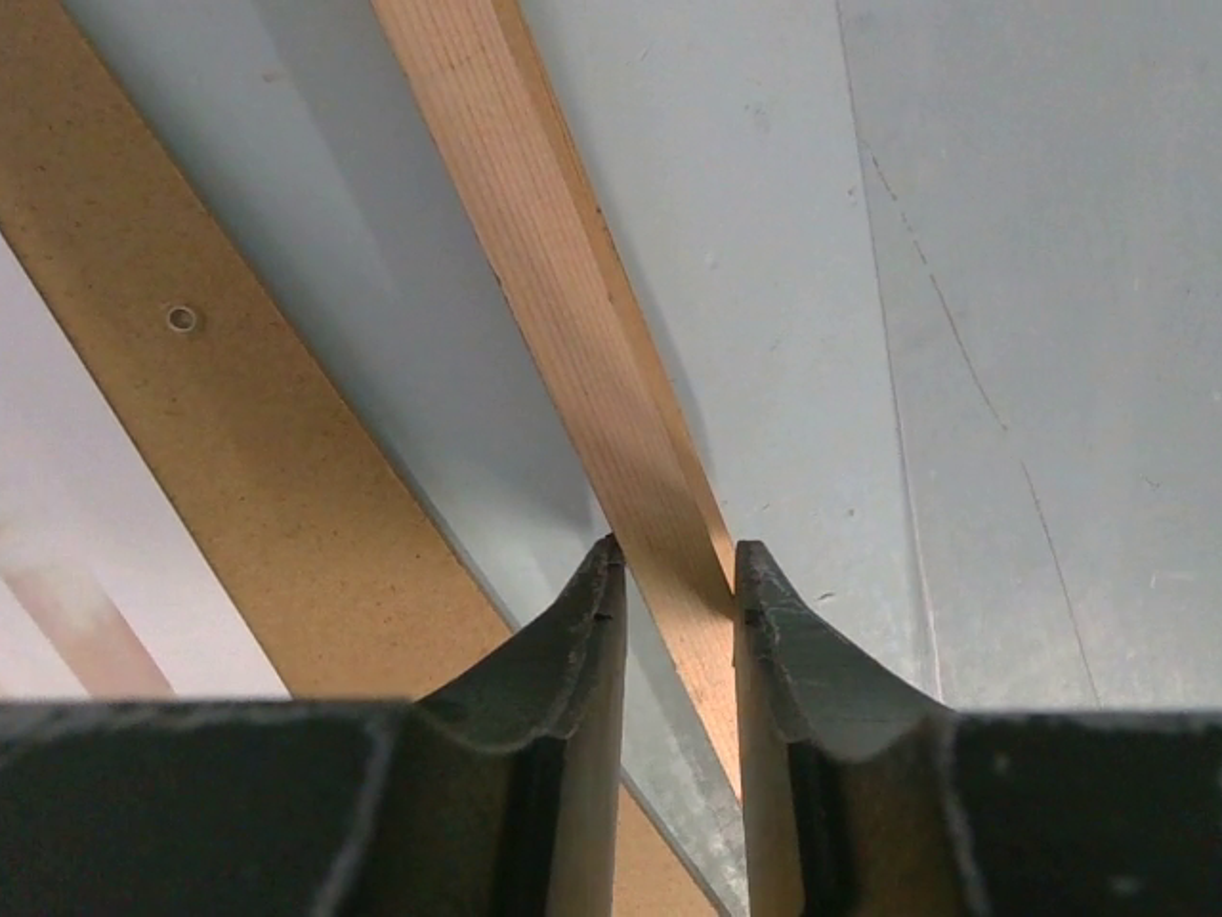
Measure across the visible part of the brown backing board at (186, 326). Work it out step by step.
Physical size ≈ 3.0 cm
Endpoints: (101, 387), (255, 277)
Size in the image = √((255 − 101)² + (387 − 277)²) = 189 px
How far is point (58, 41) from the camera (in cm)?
11.5
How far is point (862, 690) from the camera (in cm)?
8.2
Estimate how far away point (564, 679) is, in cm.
8.6
